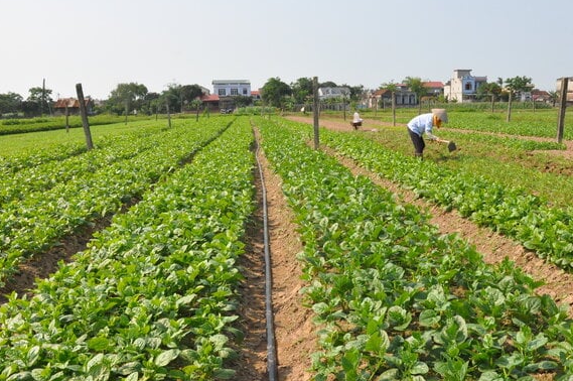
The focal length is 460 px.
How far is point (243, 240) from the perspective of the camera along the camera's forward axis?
7.47 m

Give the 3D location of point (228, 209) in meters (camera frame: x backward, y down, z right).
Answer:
(-8.27, 0.33, -1.05)

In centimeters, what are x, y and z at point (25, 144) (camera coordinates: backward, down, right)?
(-2626, -258, -1461)

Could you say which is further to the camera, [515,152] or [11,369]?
[515,152]

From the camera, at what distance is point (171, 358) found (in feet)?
11.5

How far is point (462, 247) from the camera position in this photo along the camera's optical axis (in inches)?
204

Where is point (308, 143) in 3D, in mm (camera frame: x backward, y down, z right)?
(-20181, -2080, 995)

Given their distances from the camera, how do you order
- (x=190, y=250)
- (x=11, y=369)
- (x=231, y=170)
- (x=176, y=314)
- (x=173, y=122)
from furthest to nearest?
(x=173, y=122), (x=231, y=170), (x=190, y=250), (x=176, y=314), (x=11, y=369)

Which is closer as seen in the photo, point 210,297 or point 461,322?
point 461,322

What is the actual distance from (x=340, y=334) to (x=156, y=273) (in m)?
2.16

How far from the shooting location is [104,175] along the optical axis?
40.0ft

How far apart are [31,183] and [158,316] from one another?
9.50 meters

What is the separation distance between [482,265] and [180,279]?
3.21 m

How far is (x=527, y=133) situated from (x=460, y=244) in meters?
17.6

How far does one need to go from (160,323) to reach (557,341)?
331 centimetres

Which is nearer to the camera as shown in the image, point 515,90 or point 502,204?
point 502,204

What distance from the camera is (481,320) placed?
3641mm

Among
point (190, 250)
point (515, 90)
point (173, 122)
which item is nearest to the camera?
point (190, 250)

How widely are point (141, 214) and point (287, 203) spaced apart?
2.78 m

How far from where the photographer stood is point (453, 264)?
4.87 metres

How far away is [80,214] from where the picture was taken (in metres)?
8.35

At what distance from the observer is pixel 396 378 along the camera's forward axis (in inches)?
131

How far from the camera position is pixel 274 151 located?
1634 cm
